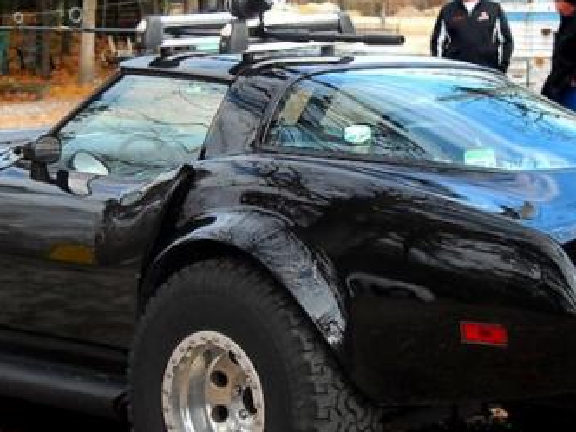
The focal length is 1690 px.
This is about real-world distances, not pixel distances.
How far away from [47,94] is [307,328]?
1038 inches

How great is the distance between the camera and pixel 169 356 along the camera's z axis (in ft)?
16.6

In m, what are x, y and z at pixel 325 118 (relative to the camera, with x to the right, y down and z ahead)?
(0.12, -0.31, 5.40)

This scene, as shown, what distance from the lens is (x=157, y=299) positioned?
202 inches

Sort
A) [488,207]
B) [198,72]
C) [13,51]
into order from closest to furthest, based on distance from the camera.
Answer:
[488,207] < [198,72] < [13,51]

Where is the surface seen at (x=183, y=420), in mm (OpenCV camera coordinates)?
(-314, 612, 5061)

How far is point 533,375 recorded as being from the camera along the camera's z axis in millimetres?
4541

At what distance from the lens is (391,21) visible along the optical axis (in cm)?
7128

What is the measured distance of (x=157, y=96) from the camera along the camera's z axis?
5.93m

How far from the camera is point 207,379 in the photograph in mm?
5058

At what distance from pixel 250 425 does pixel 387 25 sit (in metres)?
59.5

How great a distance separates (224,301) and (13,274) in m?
1.18

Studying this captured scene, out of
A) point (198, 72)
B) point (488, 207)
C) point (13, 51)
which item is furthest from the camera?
point (13, 51)

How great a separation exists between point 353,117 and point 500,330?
3.67ft

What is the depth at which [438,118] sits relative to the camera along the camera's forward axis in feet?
17.7

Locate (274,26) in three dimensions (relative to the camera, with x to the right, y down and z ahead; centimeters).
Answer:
(-6, -81, 719)

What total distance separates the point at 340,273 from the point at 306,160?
0.48m

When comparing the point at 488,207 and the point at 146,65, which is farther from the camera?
the point at 146,65

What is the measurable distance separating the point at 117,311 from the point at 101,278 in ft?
0.39

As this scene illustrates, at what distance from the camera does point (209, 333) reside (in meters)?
4.97

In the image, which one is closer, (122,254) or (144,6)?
(122,254)

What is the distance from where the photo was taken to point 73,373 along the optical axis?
224 inches

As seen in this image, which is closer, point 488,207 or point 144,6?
point 488,207
